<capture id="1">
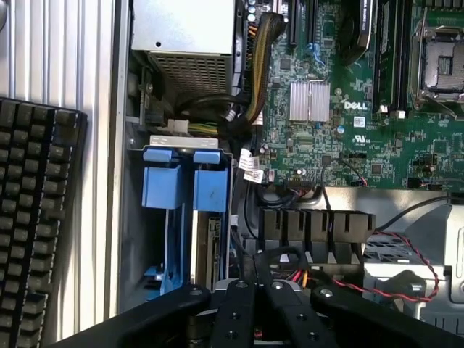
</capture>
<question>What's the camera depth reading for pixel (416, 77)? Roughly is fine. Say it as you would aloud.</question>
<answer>three hundred twenty-three millimetres</answer>
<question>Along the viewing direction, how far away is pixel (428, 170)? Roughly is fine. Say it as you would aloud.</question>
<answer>three hundred twenty-five millimetres</answer>
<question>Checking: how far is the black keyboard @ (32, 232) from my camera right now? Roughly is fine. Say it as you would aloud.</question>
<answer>three hundred twelve millimetres</answer>
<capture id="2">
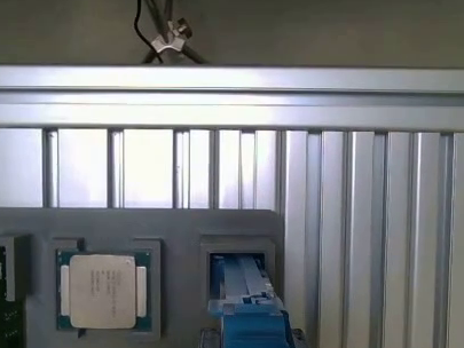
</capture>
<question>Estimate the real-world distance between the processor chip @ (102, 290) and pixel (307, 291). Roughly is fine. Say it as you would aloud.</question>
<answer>one hundred twenty millimetres</answer>
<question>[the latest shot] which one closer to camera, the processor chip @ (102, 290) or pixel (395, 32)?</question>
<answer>the processor chip @ (102, 290)</answer>
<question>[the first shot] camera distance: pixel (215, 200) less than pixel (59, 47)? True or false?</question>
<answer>true</answer>
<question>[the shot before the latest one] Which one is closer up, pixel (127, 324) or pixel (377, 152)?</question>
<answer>pixel (127, 324)</answer>
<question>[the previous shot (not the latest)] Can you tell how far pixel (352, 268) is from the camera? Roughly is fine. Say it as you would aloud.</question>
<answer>two hundred forty-eight millimetres</answer>
